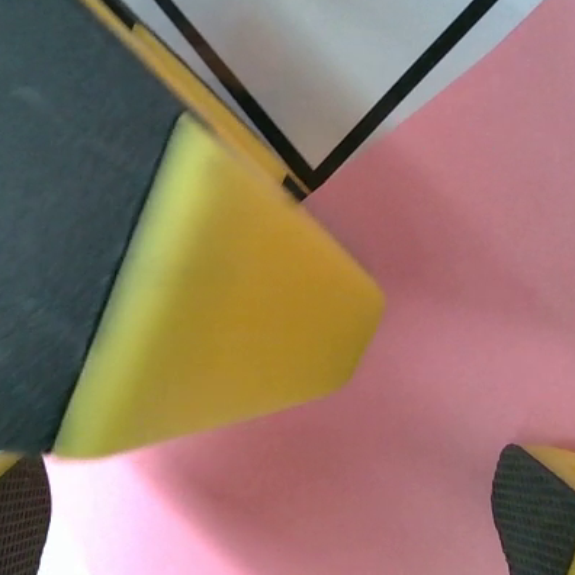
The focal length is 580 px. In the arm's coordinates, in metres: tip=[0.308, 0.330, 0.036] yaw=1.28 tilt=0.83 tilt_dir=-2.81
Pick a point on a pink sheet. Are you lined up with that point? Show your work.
Pink sheet: pixel (536, 219)
Spot straight below the gripper: (339, 460)
Error right in the image ≈ 0.041 m
Error up in the image ≈ 0.042 m
Image right, in the arm's axes = (cos(yaw), sin(yaw)) = (cos(1.28), sin(1.28)) = (0.287, 0.958)
Image up, in the arm's axes = (-sin(yaw), cos(yaw)) = (-0.958, 0.287)
Move = error right × image right + error up × image up = 0.041 × (0.287, 0.958) + 0.042 × (-0.958, 0.287) = (-0.028, 0.051) m
Goal = tip + move = (0.308, 0.330) + (-0.028, 0.051) = (0.280, 0.381) m
Length of the move = √((-0.028)² + 0.051²) = 0.058 m
Lined up (within 0.02 m)? 0.058 ≥ 0.02, so no
